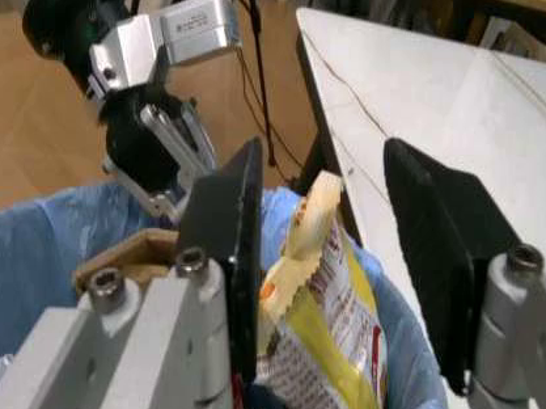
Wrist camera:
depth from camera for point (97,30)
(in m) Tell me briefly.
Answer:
Its depth is about 0.25 m.
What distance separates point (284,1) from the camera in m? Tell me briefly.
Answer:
The depth is 2.96 m.
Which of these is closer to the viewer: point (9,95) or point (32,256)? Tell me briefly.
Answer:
Point (32,256) is closer to the camera.
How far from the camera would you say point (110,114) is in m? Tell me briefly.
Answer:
0.25 m, roughly.
